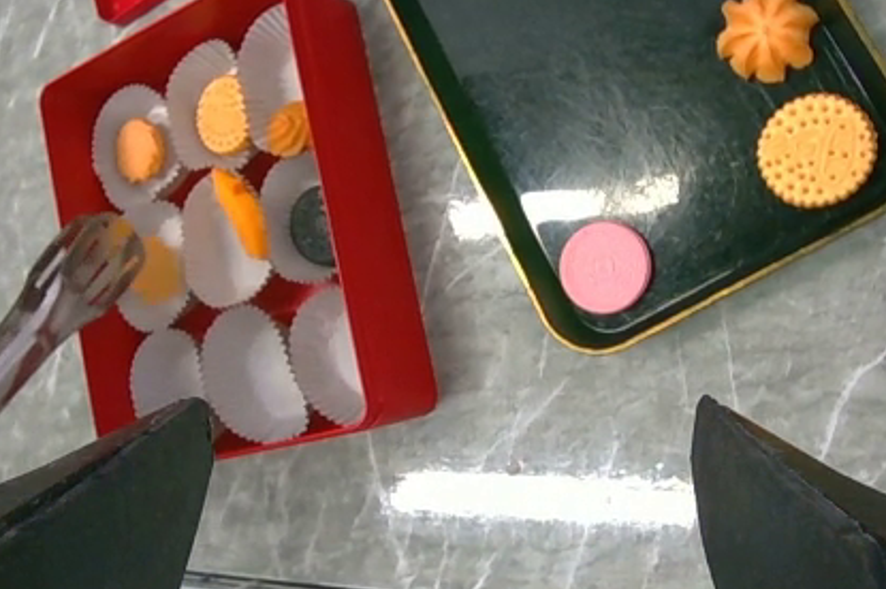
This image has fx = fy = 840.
Give the horizontal direction the pink cookie at pixel (605, 267) has to move in to be centred in the image.
Left.

Measured against the black tray at pixel (588, 1), does the round orange cookie at pixel (814, 150) sit left or right in the frame?
Right.

In the image, does the red box at pixel (385, 301) appear up or down from the round orange cookie at pixel (814, 150)?
Down.

Can you tell me if the pink cookie at pixel (605, 267) is too wide for a gripper that opens to 0.9in?
Yep.

Horizontal direction for moving the pink cookie at pixel (605, 267) to the red box at pixel (385, 301)? (left/right)
Left.

Is the gripper opening of 1in too narrow to fit around the round orange cookie at pixel (814, 150)?
Yep.

